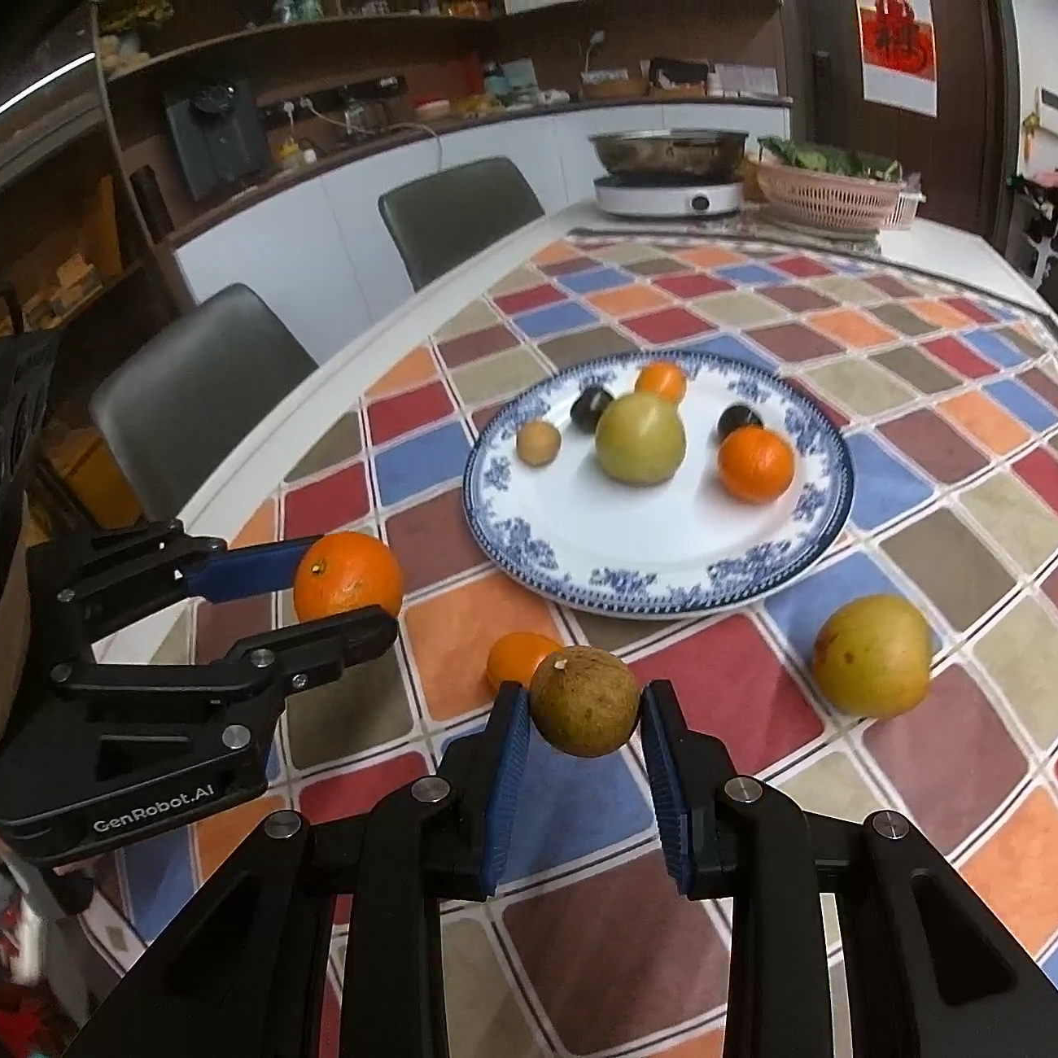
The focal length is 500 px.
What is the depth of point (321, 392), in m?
0.422
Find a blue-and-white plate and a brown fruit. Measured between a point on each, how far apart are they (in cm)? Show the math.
Blue-and-white plate: at (592, 541), depth: about 24.7 cm
Brown fruit: at (583, 692), depth: about 11.1 cm
Difference in the image plane: about 3.9 cm
Depth difference = 24.7 - 11.1 = 13.6 cm
Straight-line distance = sqrt(difference in the image plane^2 + depth difference^2) = sqrt(3.9^2 + 13.6^2) = 14.1 cm
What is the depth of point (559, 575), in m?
0.226
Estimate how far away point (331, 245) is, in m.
0.848
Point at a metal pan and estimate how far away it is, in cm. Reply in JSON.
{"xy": [679, 155], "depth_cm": 53.6}
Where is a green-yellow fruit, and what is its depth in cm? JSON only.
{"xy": [872, 648], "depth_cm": 15.0}
